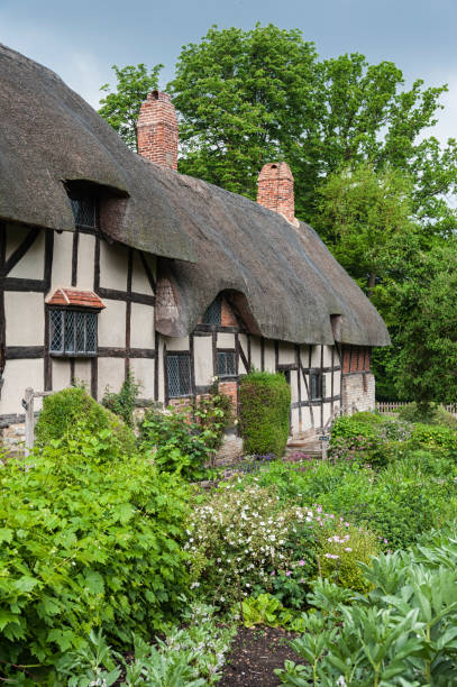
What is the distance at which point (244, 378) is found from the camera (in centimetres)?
1359

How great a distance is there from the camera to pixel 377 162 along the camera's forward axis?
29484 millimetres

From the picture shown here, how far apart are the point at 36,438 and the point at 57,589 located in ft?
17.9

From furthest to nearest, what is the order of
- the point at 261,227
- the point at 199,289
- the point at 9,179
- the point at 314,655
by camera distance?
the point at 261,227, the point at 199,289, the point at 9,179, the point at 314,655

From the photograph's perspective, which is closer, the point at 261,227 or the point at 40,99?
the point at 40,99

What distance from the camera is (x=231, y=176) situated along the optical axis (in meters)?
23.7

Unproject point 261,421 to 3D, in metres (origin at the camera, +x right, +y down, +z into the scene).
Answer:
(0.67, 1.60, 13.37)

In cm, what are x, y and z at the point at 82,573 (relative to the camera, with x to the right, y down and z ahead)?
(-77, 120, 342)

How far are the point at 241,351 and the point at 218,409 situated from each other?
2.21 m

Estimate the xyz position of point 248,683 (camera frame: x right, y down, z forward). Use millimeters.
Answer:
(118, 1979, 3799)

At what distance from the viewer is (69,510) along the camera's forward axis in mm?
3639

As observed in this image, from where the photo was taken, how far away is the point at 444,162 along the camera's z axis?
2969cm

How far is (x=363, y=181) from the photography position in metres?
26.7

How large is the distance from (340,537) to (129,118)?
2209cm

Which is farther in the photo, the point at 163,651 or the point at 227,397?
the point at 227,397

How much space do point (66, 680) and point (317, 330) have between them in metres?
13.4

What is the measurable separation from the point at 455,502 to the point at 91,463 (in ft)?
13.9

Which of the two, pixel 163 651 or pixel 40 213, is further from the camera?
pixel 40 213

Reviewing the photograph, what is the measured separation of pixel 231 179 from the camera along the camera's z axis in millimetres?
24672

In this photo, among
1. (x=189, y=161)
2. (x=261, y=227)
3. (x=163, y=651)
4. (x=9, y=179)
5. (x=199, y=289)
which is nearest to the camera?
(x=163, y=651)

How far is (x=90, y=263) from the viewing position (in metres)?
9.51

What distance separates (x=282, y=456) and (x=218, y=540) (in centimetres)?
857

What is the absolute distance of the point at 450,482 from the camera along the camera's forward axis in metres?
8.45
